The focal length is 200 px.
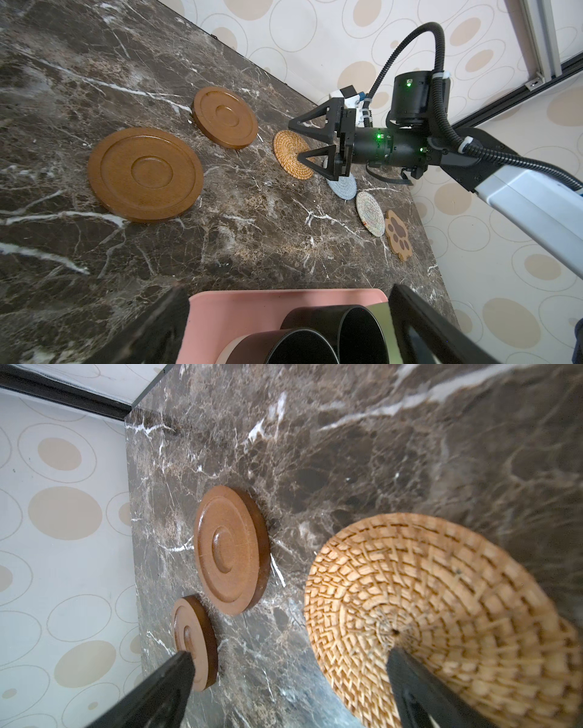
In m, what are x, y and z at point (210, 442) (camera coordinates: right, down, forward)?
(-0.081, -0.095, 0.203)

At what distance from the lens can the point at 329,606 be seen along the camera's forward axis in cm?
11.9

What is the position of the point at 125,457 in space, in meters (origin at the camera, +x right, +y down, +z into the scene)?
(-0.396, -0.195, 0.485)

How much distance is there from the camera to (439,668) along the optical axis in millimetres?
85

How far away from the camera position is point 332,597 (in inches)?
4.61

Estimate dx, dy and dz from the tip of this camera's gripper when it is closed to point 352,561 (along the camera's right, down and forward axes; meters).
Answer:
(0.033, -0.042, 0.013)

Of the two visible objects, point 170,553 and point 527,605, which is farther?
point 170,553

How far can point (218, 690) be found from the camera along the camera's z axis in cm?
23.6

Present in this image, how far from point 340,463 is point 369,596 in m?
0.068

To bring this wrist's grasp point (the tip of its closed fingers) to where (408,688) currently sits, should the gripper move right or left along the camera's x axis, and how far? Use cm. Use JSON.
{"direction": "right", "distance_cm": 4.6}

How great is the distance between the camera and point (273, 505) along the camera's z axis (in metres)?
0.150

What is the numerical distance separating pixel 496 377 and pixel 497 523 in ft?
0.157

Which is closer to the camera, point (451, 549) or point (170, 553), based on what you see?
point (451, 549)

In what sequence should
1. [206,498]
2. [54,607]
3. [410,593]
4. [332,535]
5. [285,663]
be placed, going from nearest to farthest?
[410,593]
[332,535]
[285,663]
[206,498]
[54,607]

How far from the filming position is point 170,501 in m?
0.286

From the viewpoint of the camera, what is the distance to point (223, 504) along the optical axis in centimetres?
17.7

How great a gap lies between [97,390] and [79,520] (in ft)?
0.821

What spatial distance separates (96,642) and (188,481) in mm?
527

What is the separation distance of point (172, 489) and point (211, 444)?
11.4 cm

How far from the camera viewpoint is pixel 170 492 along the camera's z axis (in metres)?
0.284

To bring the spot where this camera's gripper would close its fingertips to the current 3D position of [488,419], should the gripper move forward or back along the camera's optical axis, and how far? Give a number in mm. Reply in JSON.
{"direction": "back", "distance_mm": 21}

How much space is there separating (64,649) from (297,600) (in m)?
0.633

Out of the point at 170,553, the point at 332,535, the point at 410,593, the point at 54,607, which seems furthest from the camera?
the point at 54,607

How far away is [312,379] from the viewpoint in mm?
120

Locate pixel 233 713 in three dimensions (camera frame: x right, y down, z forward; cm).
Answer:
(-6.2, 16.9, 21.8)

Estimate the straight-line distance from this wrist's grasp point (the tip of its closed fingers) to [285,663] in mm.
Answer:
71

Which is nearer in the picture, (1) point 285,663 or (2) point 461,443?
(2) point 461,443
